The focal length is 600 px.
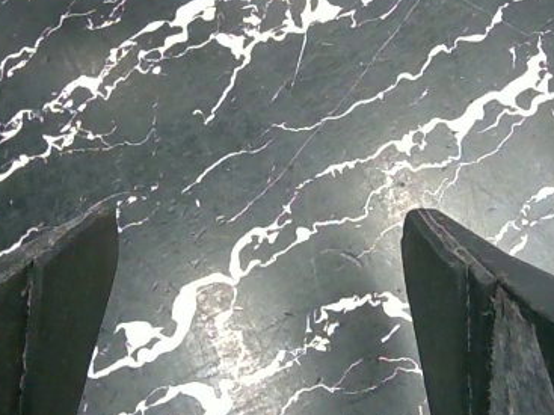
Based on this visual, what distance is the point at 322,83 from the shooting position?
1.019 feet

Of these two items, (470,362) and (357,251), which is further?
(357,251)

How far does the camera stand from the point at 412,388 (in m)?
0.28

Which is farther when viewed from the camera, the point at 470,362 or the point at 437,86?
the point at 437,86

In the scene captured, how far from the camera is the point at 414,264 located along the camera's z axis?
140mm

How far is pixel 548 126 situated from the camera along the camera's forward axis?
289 mm

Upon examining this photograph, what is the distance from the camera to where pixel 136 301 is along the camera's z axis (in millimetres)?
311

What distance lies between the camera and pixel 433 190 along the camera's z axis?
294 millimetres

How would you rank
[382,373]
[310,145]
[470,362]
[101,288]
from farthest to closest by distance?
1. [310,145]
2. [382,373]
3. [101,288]
4. [470,362]

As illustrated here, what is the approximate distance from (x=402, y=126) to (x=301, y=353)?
0.12 meters

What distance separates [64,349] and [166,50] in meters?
0.24

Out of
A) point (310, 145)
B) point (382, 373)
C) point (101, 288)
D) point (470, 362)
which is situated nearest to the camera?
point (470, 362)

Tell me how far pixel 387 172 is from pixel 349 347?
87 mm

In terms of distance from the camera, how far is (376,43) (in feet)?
1.01

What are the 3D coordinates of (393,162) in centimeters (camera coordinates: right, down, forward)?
(5.9, -2.3, 29.9)

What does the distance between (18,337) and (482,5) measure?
286 millimetres

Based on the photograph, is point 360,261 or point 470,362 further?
point 360,261

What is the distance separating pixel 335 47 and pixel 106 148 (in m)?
0.14

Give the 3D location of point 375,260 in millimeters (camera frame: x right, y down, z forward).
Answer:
(48, 25, 294)

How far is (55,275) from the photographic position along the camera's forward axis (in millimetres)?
108

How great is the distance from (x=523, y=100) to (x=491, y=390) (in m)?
0.23

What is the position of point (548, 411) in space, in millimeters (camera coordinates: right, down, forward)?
(33, 25, 74)

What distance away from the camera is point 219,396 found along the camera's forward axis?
29.7 cm
